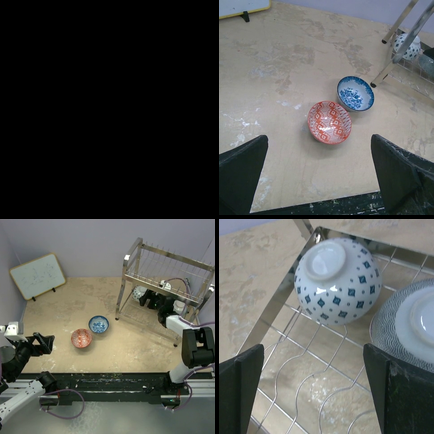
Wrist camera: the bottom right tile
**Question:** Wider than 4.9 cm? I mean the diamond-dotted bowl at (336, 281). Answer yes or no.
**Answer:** yes

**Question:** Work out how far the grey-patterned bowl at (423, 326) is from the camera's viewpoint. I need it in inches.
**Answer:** roughly 5.9 in

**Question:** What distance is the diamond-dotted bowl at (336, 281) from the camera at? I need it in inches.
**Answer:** roughly 7.4 in

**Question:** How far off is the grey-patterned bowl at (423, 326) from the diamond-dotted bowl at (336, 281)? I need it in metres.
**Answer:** roughly 0.094 m

